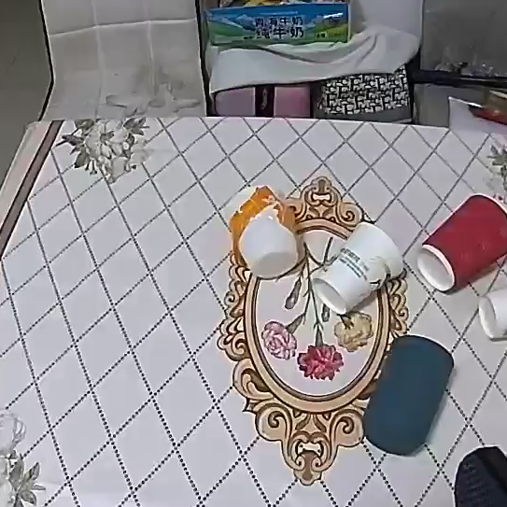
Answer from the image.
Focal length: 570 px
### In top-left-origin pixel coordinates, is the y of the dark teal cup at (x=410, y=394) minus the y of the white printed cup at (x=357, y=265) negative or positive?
Positive.

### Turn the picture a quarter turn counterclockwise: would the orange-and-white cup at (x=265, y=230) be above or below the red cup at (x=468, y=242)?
Below.

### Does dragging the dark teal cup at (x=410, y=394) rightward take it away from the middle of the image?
Yes.

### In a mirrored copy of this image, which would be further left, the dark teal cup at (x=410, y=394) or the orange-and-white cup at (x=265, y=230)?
The dark teal cup.

